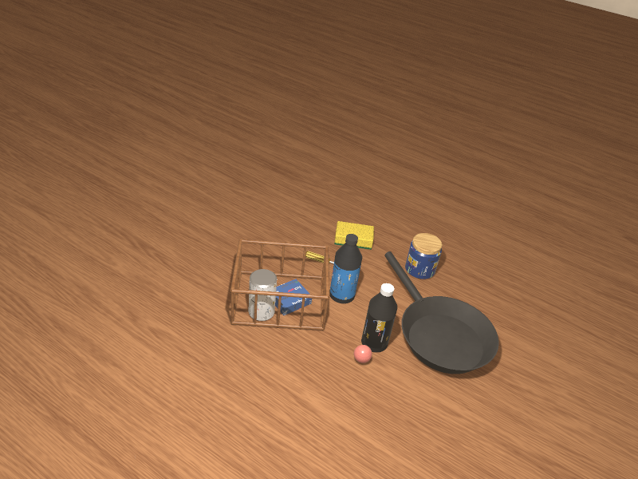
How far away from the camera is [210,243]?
5.366ft

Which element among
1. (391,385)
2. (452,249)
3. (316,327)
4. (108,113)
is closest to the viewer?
(391,385)

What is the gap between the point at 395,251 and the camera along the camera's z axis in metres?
1.690

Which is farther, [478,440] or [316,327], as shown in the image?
[316,327]

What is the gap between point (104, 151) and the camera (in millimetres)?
1957

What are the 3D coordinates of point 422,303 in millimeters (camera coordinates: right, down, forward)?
(268, 167, 1481)

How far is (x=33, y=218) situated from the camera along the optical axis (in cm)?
164.6

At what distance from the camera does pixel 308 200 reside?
1849 millimetres

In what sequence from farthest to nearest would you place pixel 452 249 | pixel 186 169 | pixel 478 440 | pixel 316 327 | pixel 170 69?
pixel 170 69 > pixel 186 169 > pixel 452 249 > pixel 316 327 > pixel 478 440

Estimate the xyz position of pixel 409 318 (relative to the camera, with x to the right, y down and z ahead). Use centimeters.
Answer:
(23.0, 20.0, 145.1)

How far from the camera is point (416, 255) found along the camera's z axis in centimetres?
156.0

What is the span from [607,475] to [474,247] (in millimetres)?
738

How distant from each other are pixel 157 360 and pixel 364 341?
1.595 feet

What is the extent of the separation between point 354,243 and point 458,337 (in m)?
0.358

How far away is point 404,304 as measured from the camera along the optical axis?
4.992 feet

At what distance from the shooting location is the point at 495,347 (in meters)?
1.380

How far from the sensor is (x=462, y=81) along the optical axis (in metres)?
2.750

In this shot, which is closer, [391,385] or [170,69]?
[391,385]

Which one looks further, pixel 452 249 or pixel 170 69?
pixel 170 69

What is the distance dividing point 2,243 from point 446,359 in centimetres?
121.6

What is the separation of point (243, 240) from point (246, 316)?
0.642 feet

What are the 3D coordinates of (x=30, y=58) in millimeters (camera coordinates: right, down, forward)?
(-1248, -782, 2469)

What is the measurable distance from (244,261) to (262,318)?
0.761 feet
